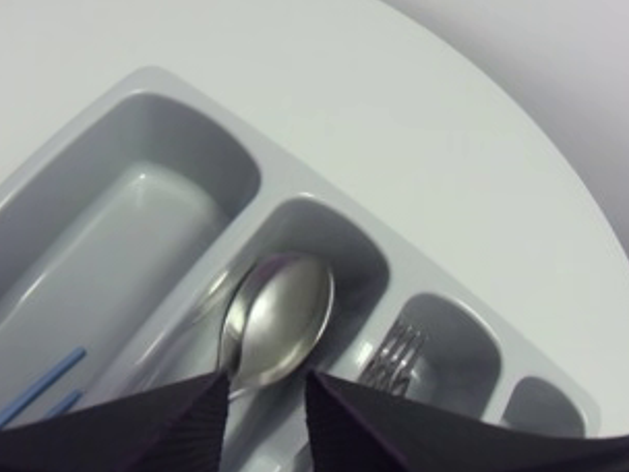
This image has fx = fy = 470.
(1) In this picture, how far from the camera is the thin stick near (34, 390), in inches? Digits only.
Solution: 7.4
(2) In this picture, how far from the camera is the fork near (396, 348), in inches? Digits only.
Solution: 8.3
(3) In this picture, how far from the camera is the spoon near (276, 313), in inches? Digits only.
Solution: 7.9
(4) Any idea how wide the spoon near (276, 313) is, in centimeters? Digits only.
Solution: 4.2
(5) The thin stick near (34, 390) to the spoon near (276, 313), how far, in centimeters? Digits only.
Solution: 11.6
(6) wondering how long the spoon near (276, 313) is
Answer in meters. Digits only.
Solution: 0.069
